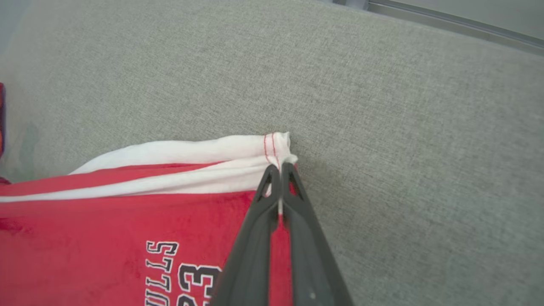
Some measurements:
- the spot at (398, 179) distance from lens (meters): 0.122
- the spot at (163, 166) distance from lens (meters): 0.159
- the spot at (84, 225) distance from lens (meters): 0.167
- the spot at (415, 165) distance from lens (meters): 0.122
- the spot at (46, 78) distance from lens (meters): 0.238
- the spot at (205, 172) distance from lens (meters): 0.144
